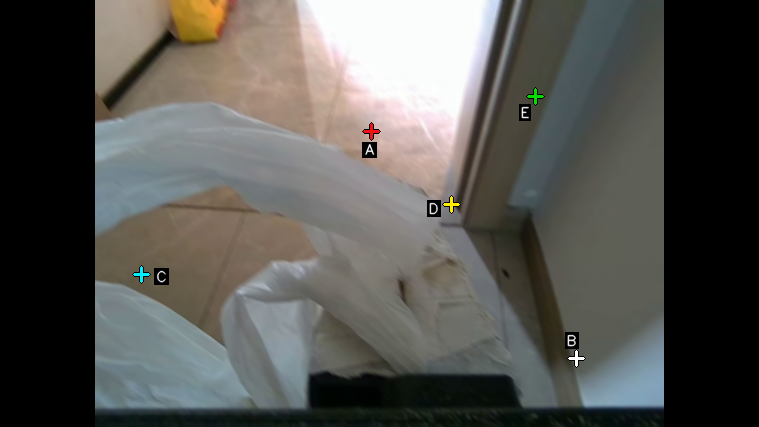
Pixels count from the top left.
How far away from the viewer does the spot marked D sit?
About 0.998 metres.
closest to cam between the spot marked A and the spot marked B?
Closer: the spot marked B
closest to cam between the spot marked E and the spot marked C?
I'd say the spot marked E.
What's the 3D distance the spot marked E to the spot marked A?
Best guess: 0.601 metres.
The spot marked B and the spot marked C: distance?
Best guess: 0.902 metres.
